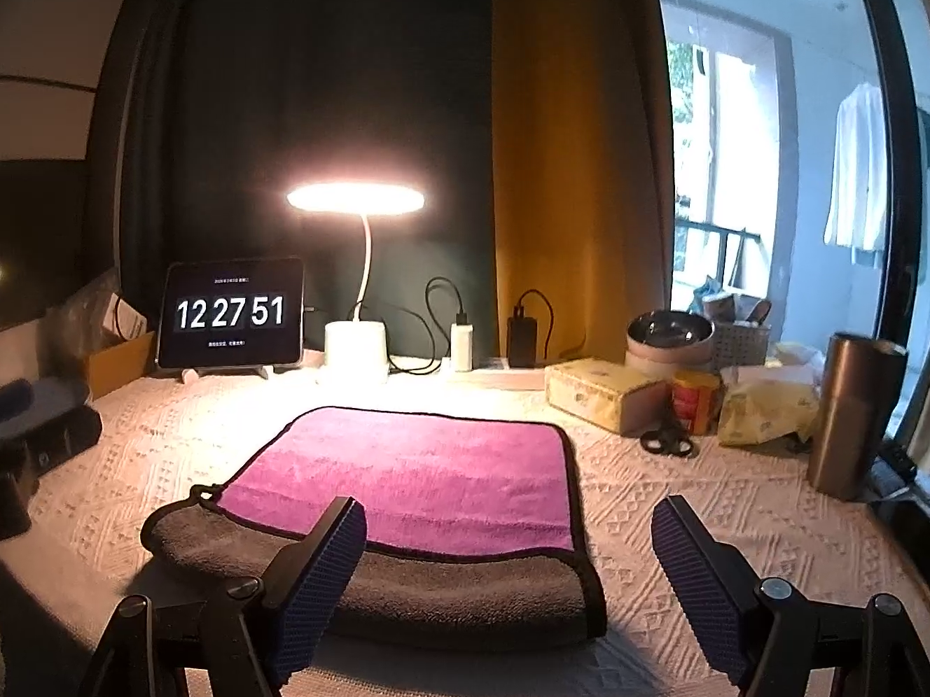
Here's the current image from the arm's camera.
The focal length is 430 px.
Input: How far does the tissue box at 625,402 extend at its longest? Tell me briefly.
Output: About 155 millimeters, I think.
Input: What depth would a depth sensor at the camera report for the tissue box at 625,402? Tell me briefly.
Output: Roughly 457 millimeters.
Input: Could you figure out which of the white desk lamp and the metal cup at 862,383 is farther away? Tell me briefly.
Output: The more distant is the white desk lamp.
